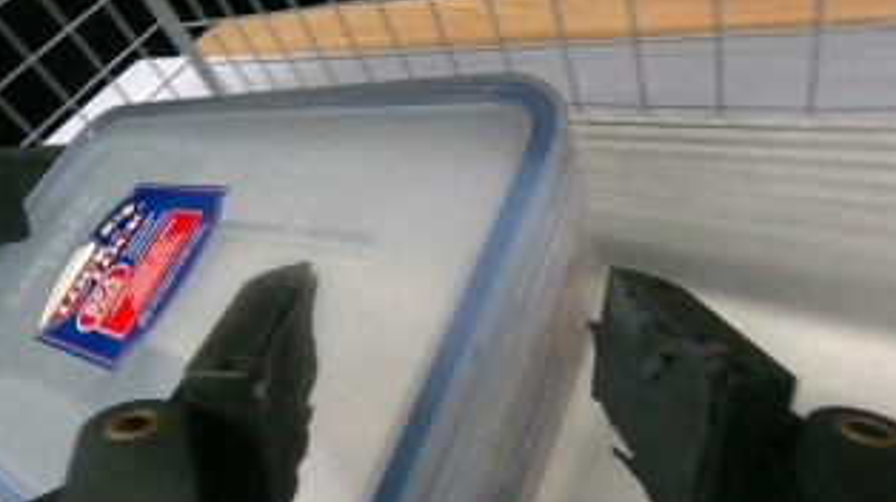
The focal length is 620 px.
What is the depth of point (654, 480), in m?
0.09
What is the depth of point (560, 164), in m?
0.11
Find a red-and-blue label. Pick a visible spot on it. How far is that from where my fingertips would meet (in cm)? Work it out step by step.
Where the fingertips would meet: at (444, 323), depth ≈ 11.2 cm
Red-and-blue label: at (129, 266), depth ≈ 17.7 cm
Ahead = object depth − fingertip depth = 17.7 − 11.2 = 6.5 cm
Right of the fingertips ≈ -8.5 cm
Down from the fingertips ≈ -1.2 cm
Distance = √(ahead² + right² + down²) = √(6.5² + (-8.5)² + (-1.2)²) = 10.8 cm
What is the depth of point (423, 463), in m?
0.09
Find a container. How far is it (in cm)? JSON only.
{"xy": [403, 183], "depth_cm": 13.8}
